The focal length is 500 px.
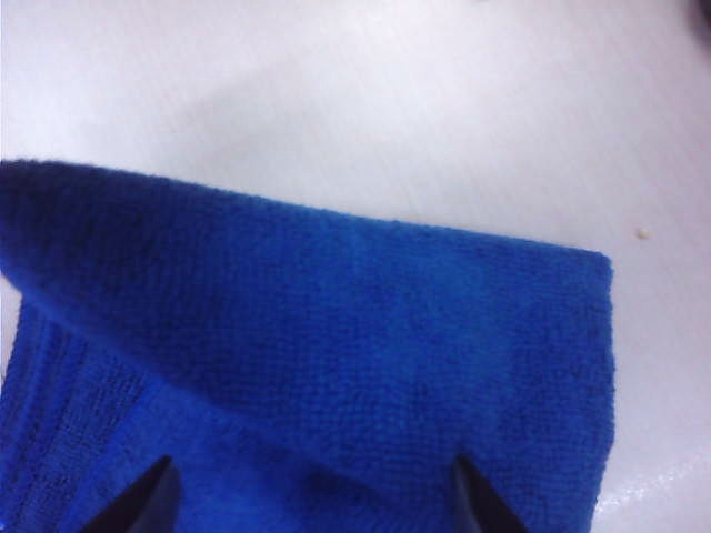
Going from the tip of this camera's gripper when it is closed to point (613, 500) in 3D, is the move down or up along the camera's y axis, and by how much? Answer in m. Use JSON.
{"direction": "down", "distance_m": 0.032}

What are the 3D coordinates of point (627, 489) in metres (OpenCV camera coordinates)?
(0.077, 0.065, 0.148)

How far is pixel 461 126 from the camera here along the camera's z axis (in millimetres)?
164

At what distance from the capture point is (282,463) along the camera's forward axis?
5.15 inches

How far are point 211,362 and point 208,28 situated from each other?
5.00 inches

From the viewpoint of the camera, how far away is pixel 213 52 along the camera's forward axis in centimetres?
17.7

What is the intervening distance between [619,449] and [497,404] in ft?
0.178

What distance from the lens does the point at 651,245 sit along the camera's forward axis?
15.4 centimetres

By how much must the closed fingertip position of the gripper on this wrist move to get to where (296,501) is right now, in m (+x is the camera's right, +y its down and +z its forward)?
(-0.008, 0.022, 0.032)

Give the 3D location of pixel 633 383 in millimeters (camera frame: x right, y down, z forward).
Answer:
(81, 35, 151)

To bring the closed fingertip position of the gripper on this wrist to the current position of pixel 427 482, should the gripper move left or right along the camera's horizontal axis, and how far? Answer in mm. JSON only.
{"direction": "right", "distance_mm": 23}

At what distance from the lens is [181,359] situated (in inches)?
4.20

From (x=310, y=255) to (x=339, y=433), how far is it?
0.042 metres

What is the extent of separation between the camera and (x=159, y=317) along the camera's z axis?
0.347 ft

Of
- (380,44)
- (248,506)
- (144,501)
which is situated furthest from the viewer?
(380,44)

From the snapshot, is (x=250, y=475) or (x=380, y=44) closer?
(x=250, y=475)

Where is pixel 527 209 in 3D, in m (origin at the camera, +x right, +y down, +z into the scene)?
(0.052, -0.017, 0.159)

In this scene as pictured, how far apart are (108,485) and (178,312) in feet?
0.248

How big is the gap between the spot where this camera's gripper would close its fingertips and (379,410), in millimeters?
23

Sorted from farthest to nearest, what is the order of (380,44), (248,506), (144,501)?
(380,44) → (248,506) → (144,501)

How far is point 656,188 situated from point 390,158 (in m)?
0.082

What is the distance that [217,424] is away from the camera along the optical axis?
0.139m

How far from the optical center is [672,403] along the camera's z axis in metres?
0.149

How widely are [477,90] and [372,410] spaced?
109 mm

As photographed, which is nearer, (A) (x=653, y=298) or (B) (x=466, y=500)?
(B) (x=466, y=500)

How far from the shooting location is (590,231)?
15.6 cm

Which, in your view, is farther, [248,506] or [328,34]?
[328,34]
